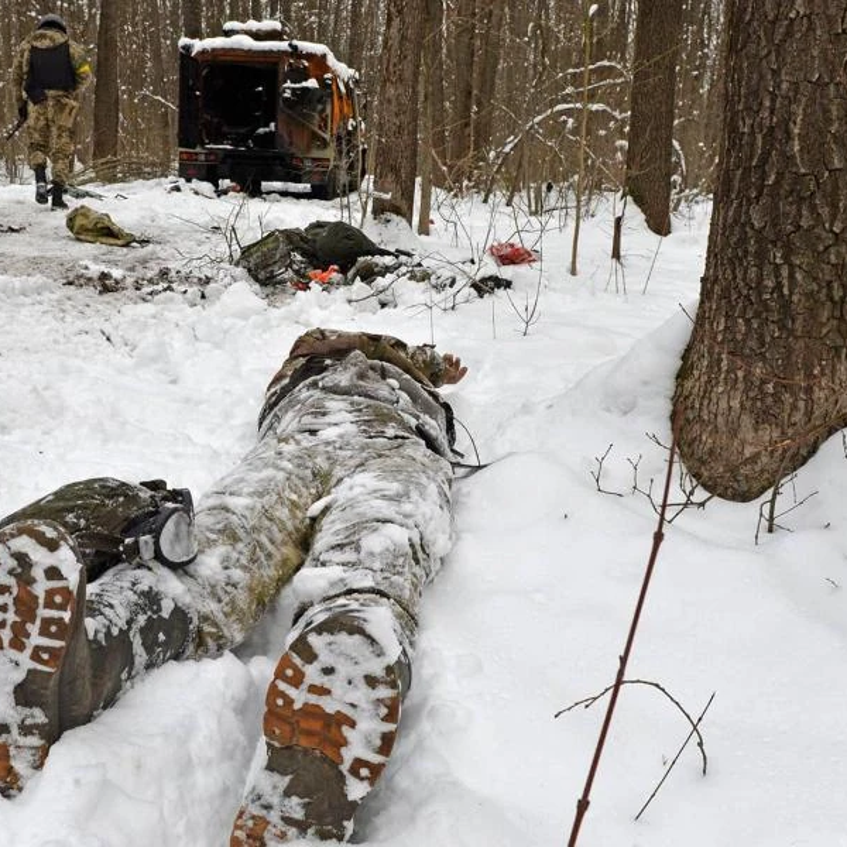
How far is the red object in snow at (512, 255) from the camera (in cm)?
593.8
